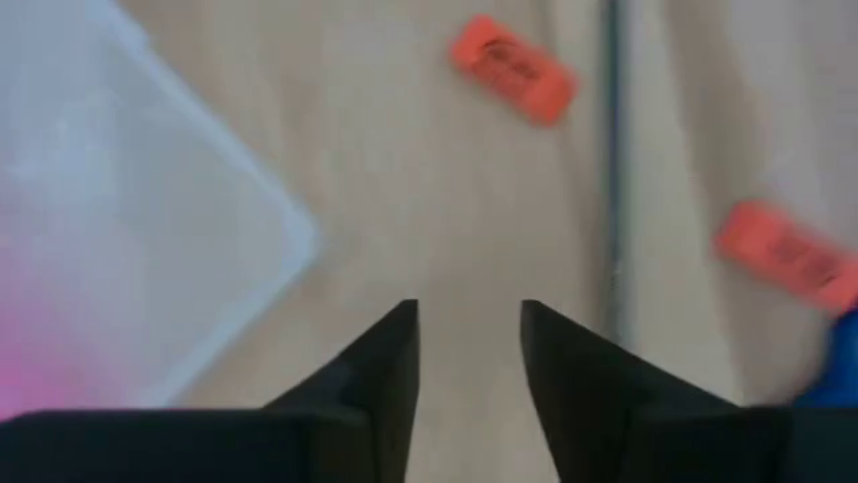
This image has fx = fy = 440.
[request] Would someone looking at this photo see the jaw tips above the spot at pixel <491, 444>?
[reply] Yes
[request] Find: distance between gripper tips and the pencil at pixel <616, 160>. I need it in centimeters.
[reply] Roughly 10.0 cm
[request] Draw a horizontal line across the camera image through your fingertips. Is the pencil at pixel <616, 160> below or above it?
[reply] Above
